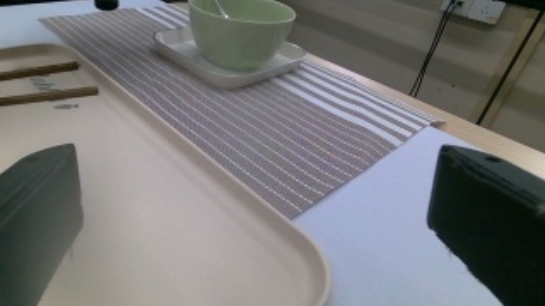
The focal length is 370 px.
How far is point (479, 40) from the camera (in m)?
1.217
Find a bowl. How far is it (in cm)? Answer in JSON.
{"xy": [238, 41], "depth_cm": 38.3}
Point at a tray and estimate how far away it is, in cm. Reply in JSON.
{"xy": [193, 265], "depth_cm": 20.0}
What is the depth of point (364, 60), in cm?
146.4
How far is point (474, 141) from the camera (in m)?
0.384
